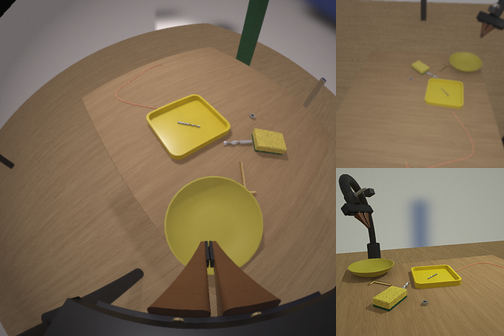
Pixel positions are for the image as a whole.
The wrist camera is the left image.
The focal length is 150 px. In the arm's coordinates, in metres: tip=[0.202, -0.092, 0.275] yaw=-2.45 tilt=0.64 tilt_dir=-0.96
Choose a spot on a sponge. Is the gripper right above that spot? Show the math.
Sponge: pixel (268, 141)
Going straight down, the gripper lands at: (194, 240)
Error right in the picture ≈ 0.190 m
Error up in the picture ≈ 0.228 m
Picture right, in the arm's axes = (cos(yaw), sin(yaw)) = (cos(-2.45), sin(-2.45)) = (-0.770, -0.638)
Picture up, in the arm's axes = (-sin(yaw), cos(yaw)) = (0.638, -0.770)
Move = error right * picture right + error up * picture up = 0.190 * (-0.770, -0.638) + 0.228 * (0.638, -0.770) = (-0.001, -0.297) m
New position = tip + move = (0.202, -0.092) + (-0.001, -0.297) = (0.201, -0.389) m
Length of the move = sqrt((-0.001)^2 + (-0.297)^2) = 0.297 m
Lined up (within 0.02 m)? 0.297 >= 0.02, so no
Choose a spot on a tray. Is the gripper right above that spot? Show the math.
Tray: pixel (185, 133)
Going straight down, the gripper lands at: (194, 240)
Error right in the picture ≈ -0.025 m
Error up in the picture ≈ 0.253 m
Picture right, in the arm's axes = (cos(yaw), sin(yaw)) = (cos(-2.45), sin(-2.45)) = (-0.770, -0.638)
Picture up, in the arm's axes = (-sin(yaw), cos(yaw)) = (0.638, -0.770)
Move = error right * picture right + error up * picture up = -0.025 * (-0.770, -0.638) + 0.253 * (0.638, -0.770) = (0.181, -0.179) m
New position = tip + move = (0.202, -0.092) + (0.181, -0.179) = (0.383, -0.271) m
Length of the move = sqrt(0.181^2 + (-0.179)^2) = 0.255 m
Lined up (within 0.02 m)? 0.255 >= 0.02, so no
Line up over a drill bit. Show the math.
Drill bit: pixel (238, 142)
Going straight down, the gripper lands at: (194, 240)
Error right in the picture ≈ 0.110 m
Error up in the picture ≈ 0.231 m
Picture right, in the arm's axes = (cos(yaw), sin(yaw)) = (cos(-2.45), sin(-2.45)) = (-0.770, -0.638)
Picture up, in the arm's axes = (-sin(yaw), cos(yaw)) = (0.638, -0.770)
Move = error right * picture right + error up * picture up = 0.110 * (-0.770, -0.638) + 0.231 * (0.638, -0.770) = (0.063, -0.248) m
New position = tip + move = (0.202, -0.092) + (0.063, -0.248) = (0.265, -0.340) m
Length of the move = sqrt(0.063^2 + (-0.248)^2) = 0.256 m
Lined up before moving (within 0.02 m)? 0.256 >= 0.02, so no
